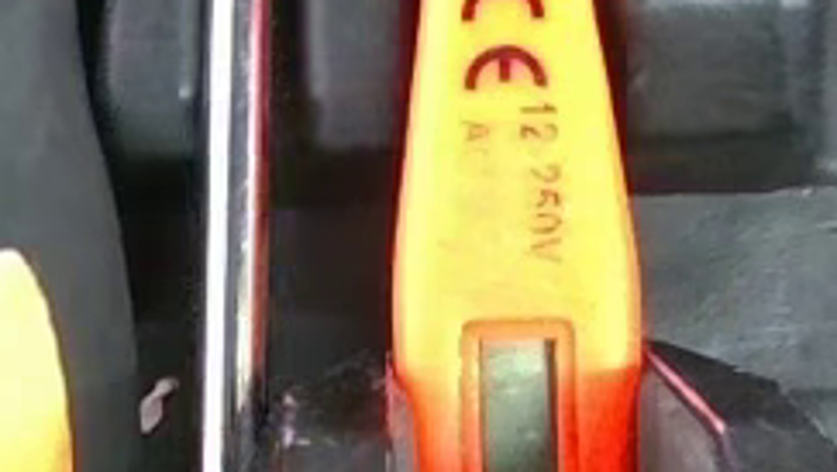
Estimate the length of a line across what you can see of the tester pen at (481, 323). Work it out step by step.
Physical span: about 1.6 cm
Opposite edges: (395, 326), (639, 318)
Span in the image = sqrt((639 - 395)^2 + (326 - 318)^2) = 244 px
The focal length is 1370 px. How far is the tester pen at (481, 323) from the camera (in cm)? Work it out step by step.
Depth = focal length * physical span / span in the image = 1370 * 1.6 / 244 = 9.0 cm
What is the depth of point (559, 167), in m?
0.093
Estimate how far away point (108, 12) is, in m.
0.105
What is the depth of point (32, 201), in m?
0.098
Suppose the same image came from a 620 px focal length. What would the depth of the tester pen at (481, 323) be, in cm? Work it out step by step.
Depth = focal length * physical span / span in the image = 620 * 1.6 / 244 = 4.1 cm
